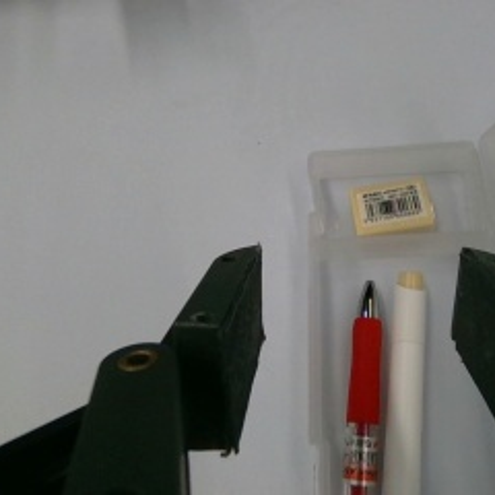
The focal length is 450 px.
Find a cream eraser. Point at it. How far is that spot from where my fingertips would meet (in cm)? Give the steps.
Where the fingertips would meet: pixel (350, 273), depth ≈ 11.2 cm
Cream eraser: pixel (392, 207), depth ≈ 18.6 cm
Forward = object depth - fingertip depth = 18.6 - 11.2 = 7.4 cm
Right of the fingertips ≈ 2.3 cm
Down from the fingertips ≈ -2.3 cm
Total distance = sqrt(forward^2 + right^2 + down^2) = sqrt(7.4^2 + 2.3^2 + (-2.3)^2) = 8.1 cm
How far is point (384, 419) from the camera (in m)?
0.165
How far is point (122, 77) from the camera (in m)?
0.252
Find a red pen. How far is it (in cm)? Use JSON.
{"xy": [361, 407], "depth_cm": 15.9}
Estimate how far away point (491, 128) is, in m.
0.184
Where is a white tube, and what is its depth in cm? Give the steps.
Position in the image: (401, 463)
Edge pixels: (387, 382), (422, 384)
Apparent size = sqrt((422 - 387)^2 + (384 - 382)^2) = 35 px
Physical size ≈ 1.3 cm
Distance from the camera = focal length * physical size / apparent size = 450 * 1.3 / 35 = 16.7 cm
